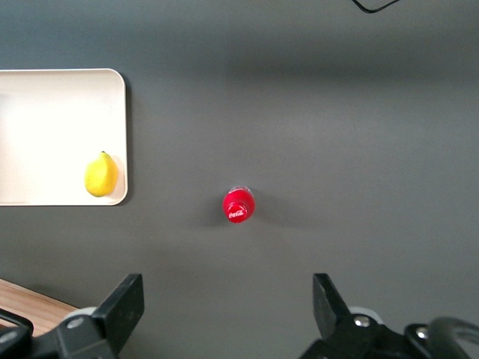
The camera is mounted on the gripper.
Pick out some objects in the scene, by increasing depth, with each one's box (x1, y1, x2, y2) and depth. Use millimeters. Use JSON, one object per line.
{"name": "red Coca-Cola bottle", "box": [223, 186, 255, 224], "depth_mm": 415}
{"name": "yellow pear", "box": [85, 151, 118, 197], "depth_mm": 525}
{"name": "wooden board", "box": [0, 280, 77, 336], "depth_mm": 535}
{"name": "white tray", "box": [0, 69, 127, 206], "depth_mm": 566}

